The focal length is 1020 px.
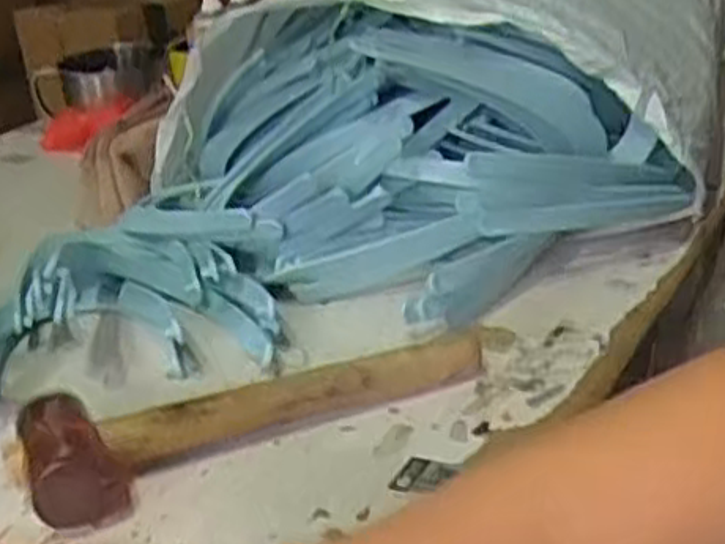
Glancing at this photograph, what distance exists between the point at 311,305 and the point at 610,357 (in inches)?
9.40

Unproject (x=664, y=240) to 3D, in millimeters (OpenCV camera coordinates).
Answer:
(238, -25, 806)

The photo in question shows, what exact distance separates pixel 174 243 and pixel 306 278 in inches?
5.48

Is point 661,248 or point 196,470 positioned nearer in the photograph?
point 196,470

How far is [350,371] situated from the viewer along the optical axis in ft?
1.981

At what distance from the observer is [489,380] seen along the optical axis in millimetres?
637

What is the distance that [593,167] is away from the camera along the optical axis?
28.87 inches

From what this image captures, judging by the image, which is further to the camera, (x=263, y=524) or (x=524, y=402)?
(x=524, y=402)

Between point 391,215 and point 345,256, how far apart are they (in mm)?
53

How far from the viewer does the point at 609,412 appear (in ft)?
1.297

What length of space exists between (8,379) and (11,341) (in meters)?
0.036

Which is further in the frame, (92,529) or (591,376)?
(591,376)

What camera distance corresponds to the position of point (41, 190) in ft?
3.895

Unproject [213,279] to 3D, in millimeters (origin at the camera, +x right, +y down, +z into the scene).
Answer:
(-112, 6, 763)

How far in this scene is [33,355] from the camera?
74.1 cm

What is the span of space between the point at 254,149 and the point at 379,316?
26.0cm

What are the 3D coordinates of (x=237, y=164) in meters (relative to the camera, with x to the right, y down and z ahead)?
(-0.116, -0.099, 0.943)

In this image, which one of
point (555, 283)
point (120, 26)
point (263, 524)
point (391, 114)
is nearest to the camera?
point (263, 524)

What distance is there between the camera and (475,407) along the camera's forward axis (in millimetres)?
604

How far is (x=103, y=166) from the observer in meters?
0.964

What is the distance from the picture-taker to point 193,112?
0.904 metres

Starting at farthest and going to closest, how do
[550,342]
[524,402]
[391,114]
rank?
[391,114]
[550,342]
[524,402]

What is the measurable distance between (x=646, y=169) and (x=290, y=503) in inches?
15.40
